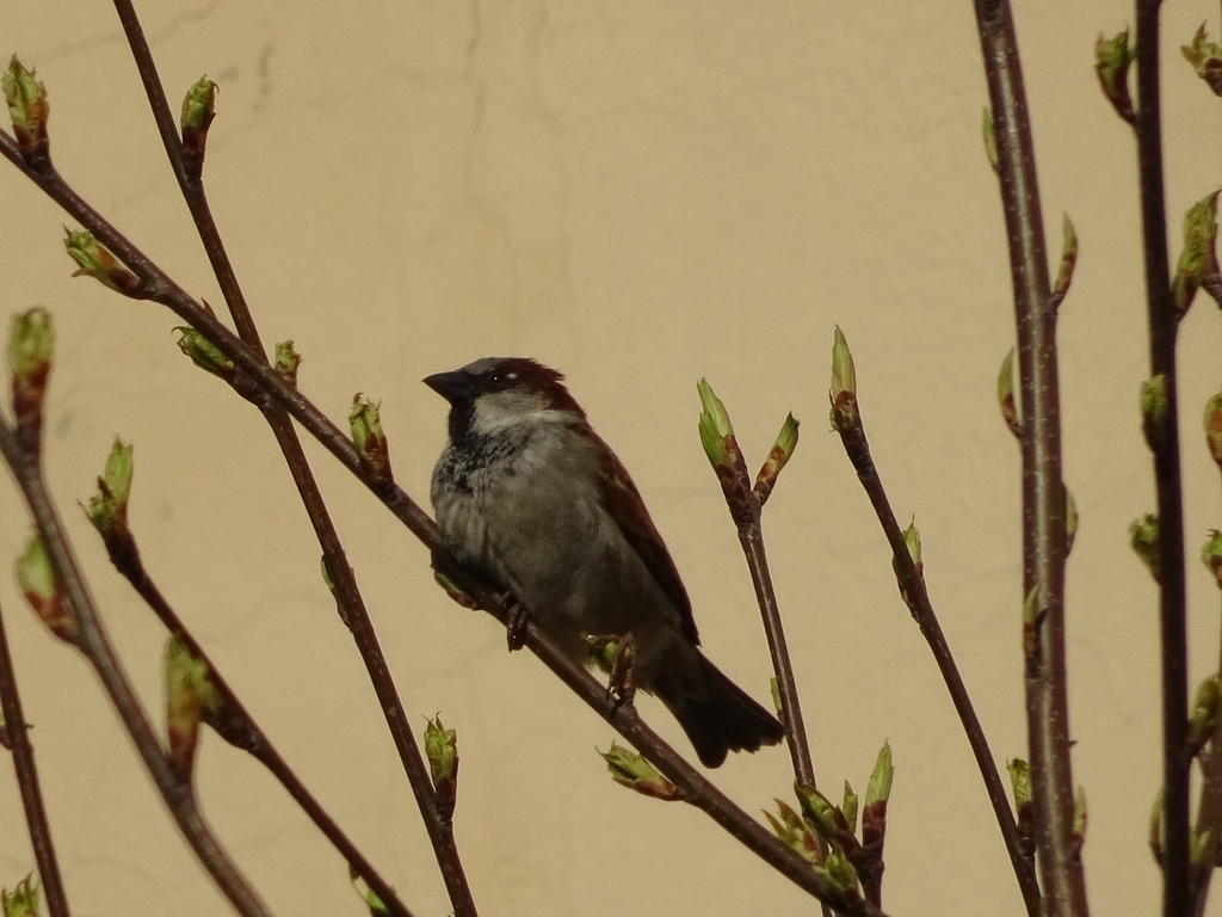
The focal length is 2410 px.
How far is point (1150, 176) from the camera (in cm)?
42.3
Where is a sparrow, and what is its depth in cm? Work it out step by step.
Pixel: (574, 541)
Opposite edges: (443, 375), (740, 750)
Apparent span = sqrt((740 - 443)^2 + (750 - 375)^2) = 478 px
Physical span: about 13.8 cm
Depth = focal length * physical span / apparent span = 2410 * 13.8 / 478 = 69.6 cm
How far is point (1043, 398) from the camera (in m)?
0.466
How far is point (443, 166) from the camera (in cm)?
94.3
